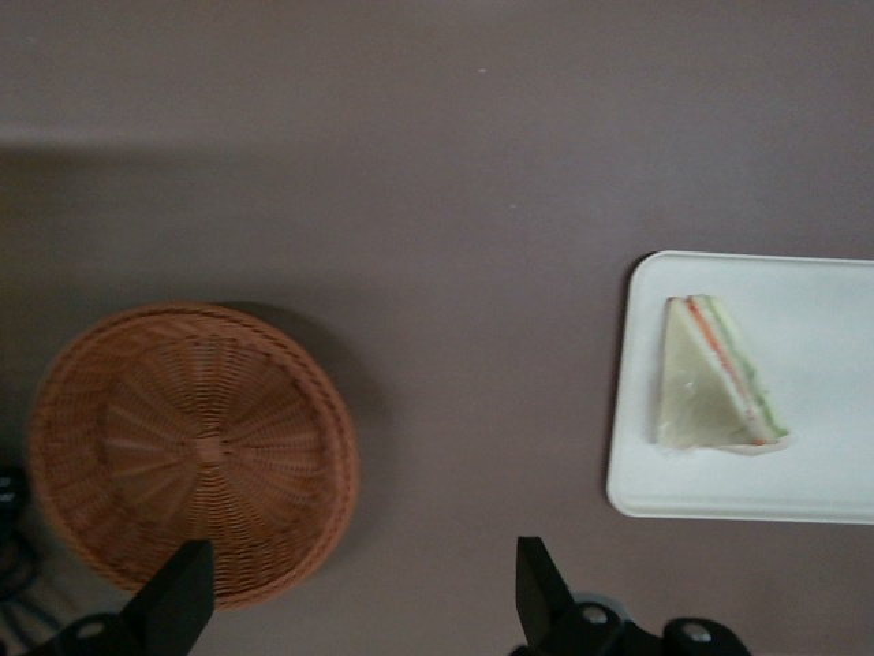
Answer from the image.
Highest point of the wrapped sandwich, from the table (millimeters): 107
